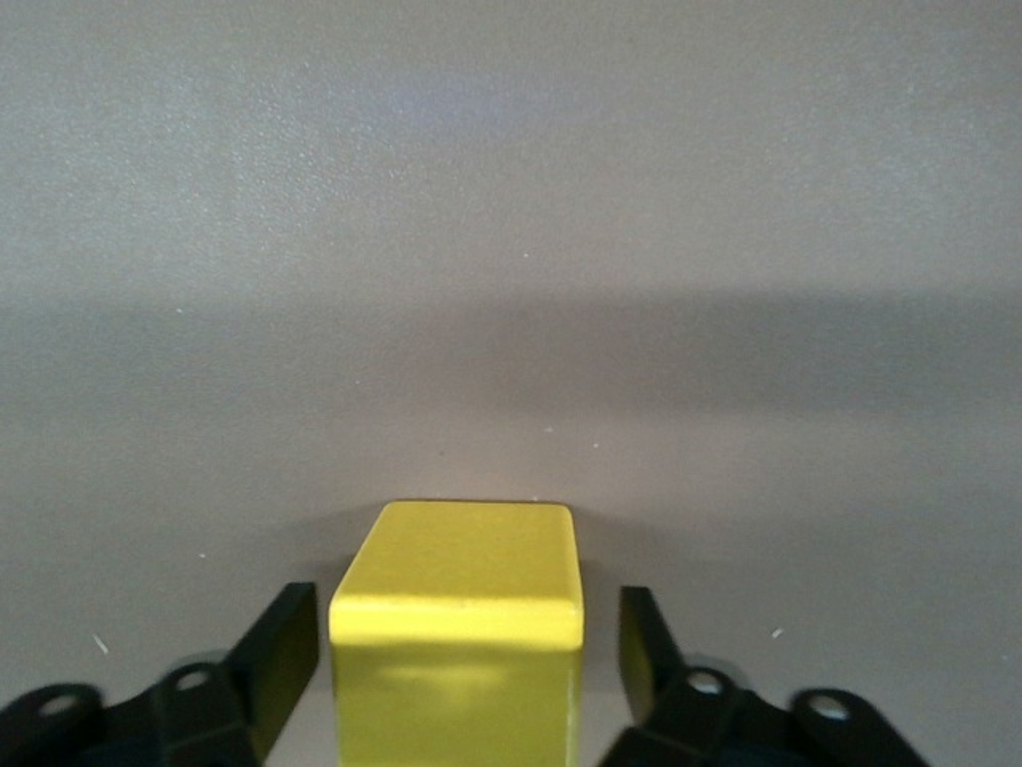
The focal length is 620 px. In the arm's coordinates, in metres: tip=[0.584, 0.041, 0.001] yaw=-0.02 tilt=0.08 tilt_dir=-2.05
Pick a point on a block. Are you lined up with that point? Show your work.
Block: pixel (455, 614)
Where the gripper would land: (474, 611)
Error right in the image ≈ 0.001 m
Error up in the image ≈ 0.024 m
Image right, in the arm's axes = (cos(yaw), sin(yaw)) = (cos(-0.02), sin(-0.02)) = (1.000, -0.020)
Image up, in the arm's axes = (-sin(yaw), cos(yaw)) = (0.020, 1.000)
Move = error right · image right + error up · image up = 0.001 · (1.000, -0.020) + 0.024 · (0.020, 1.000) = (0.001, 0.024) m
Goal = tip + move = (0.584, 0.041) + (0.001, 0.024) = (0.585, 0.065) m
Distance to move = √(0.001² + 0.024²) = 0.024 m
Lined up (within 0.02 m)? 0.024 ≥ 0.02, so no
